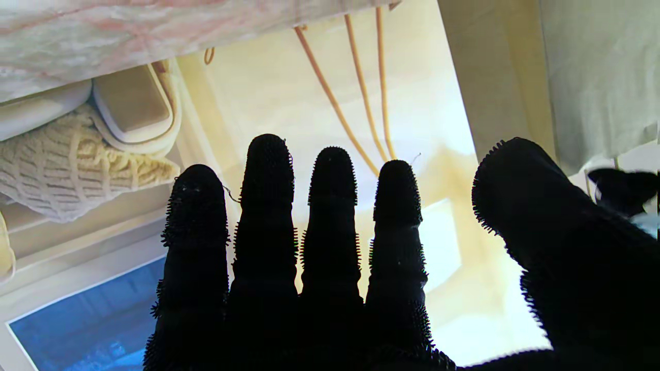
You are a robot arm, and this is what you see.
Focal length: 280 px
Operator: Would you say point 149,288 sits under 110 cm away from the camera?
Robot: Yes.
Operator: Which is closer to where the photo was taken from, point 433,39 or point 605,102?
Robot: Point 605,102 is in front.
Operator: Next: point 622,15 or point 433,226, which is closer to the camera?
Robot: Point 622,15 is closer to the camera.
Operator: Give me the depth of point 295,60. Use centimeters.
Robot: 53.3 cm.
